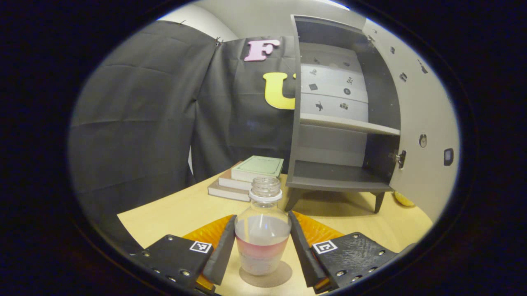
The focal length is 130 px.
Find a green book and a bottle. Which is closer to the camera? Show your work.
Green book: at (258, 165), depth ≈ 55.4 cm
Bottle: at (262, 224), depth ≈ 9.8 cm
Depths: 9.8 < 55.4
Closer to the camera: bottle
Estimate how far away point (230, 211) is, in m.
0.39
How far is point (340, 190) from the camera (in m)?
0.31
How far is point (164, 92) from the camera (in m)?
0.62
